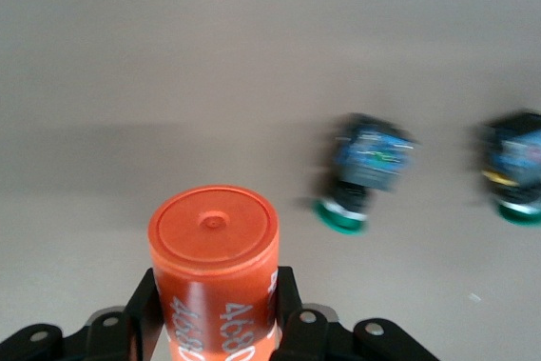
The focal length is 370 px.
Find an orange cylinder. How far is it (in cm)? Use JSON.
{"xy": [214, 233], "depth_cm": 12.1}
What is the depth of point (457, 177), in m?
0.280
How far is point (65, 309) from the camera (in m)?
0.321
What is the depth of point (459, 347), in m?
0.396
